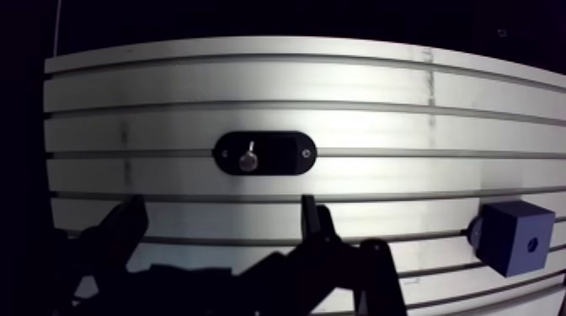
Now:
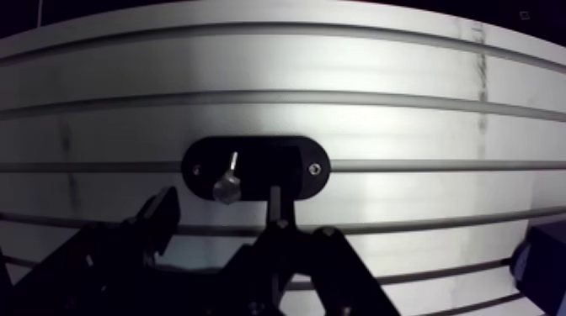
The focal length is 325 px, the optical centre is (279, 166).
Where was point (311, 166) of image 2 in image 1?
[303, 151]
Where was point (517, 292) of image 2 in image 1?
[478, 260]
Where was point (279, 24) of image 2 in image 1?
[282, 54]
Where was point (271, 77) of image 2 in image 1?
[276, 91]
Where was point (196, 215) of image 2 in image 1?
[223, 187]
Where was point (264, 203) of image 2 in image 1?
[270, 177]
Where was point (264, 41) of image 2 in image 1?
[271, 66]
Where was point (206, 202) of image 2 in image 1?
[231, 177]
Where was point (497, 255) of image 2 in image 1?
[454, 226]
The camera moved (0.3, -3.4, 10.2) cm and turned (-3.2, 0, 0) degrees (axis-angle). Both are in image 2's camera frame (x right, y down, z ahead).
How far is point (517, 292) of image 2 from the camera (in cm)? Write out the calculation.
Match in image 1: (478, 260)
Lens distortion: too large to triangulate
Estimated depth ≈ 27.0 cm
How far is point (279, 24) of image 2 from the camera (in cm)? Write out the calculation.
Match in image 1: (282, 54)
Lens distortion: too large to triangulate
Estimated depth ≈ 21.7 cm
